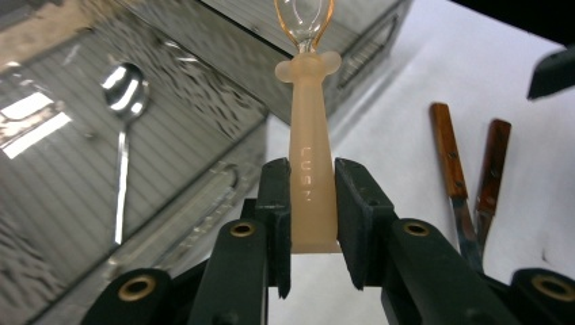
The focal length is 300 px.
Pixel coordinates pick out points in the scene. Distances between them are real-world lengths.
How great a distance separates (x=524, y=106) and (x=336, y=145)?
0.198 metres

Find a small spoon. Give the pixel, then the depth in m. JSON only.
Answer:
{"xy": [308, 136], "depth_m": 0.092}

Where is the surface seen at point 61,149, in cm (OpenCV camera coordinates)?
(-18.1, -1.1, 23.4)

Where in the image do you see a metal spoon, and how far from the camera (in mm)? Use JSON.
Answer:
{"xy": [122, 102], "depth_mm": 236}

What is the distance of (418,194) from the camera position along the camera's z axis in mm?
233

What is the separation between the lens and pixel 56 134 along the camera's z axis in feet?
0.787

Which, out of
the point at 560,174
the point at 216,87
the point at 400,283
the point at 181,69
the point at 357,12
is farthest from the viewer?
the point at 357,12

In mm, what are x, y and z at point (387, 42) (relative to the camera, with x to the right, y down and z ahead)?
(92, -111, 271)

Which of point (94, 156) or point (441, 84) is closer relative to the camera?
point (94, 156)

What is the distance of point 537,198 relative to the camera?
0.779 feet

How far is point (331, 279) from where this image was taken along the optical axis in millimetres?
198

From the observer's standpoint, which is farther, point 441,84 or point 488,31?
point 488,31

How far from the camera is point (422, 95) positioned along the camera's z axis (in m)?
0.285

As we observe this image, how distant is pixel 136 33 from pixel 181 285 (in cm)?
23.3

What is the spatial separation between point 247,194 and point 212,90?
0.080 metres

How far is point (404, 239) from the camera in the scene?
0.206ft

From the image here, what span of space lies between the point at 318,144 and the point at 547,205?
9.81 inches

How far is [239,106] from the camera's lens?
191 mm

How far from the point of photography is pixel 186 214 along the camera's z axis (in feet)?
0.527
